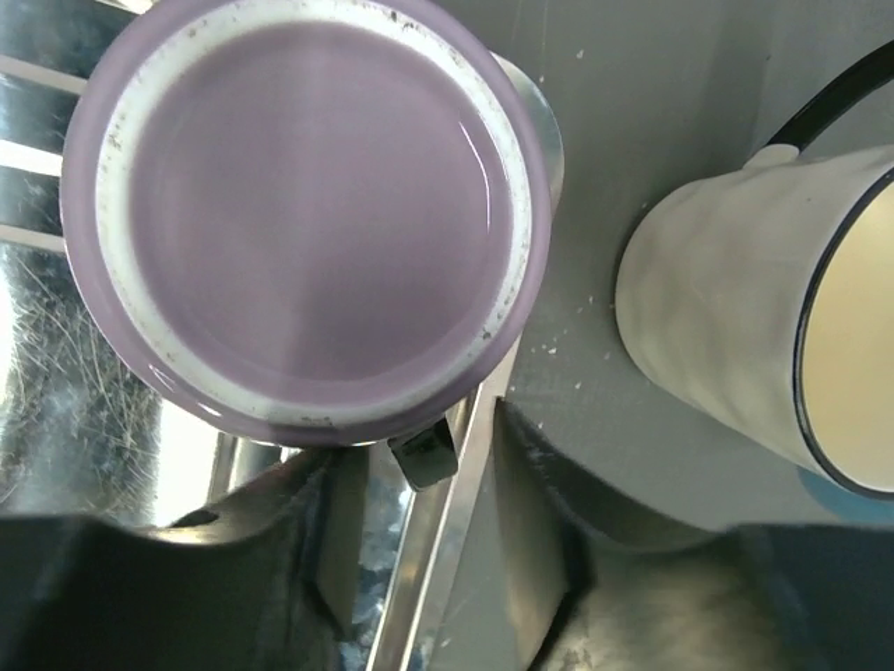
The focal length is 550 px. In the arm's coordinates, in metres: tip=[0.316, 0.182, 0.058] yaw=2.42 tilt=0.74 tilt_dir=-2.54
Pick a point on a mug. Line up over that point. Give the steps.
Mug: at (756, 290)
Spot straight below the gripper: (433, 414)
Gap right in the picture ≈ 0.074 m
Gap up in the picture ≈ 0.036 m
Picture right, in the arm's axes = (cos(yaw), sin(yaw)) = (cos(2.42), sin(2.42)) = (-0.751, 0.661)
Picture up, in the arm's axes = (-sin(yaw), cos(yaw)) = (-0.661, -0.751)
Move = gap right × picture right + gap up × picture up = 0.074 × (-0.751, 0.661) + 0.036 × (-0.661, -0.751) = (-0.079, 0.022) m
Target = tip + move = (0.316, 0.182) + (-0.079, 0.022) = (0.237, 0.204) m
Distance to move = √((-0.079)² + 0.022²) = 0.082 m
Lined up before the move (within 0.02 m)? 0.082 ≥ 0.02, so no
